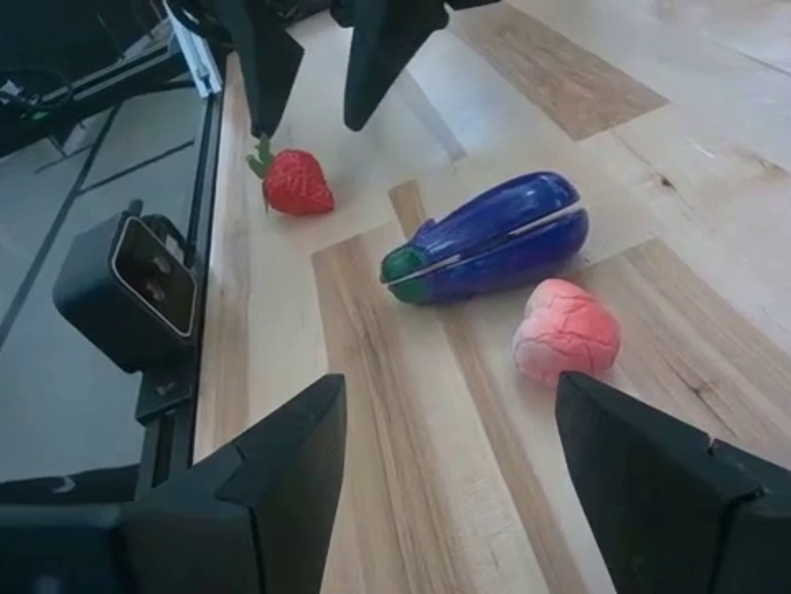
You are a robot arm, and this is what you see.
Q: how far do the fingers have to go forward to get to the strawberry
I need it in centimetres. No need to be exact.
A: 17
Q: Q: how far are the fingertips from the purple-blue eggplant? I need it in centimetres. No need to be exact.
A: 8
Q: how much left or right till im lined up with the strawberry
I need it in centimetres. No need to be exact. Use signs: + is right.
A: -6
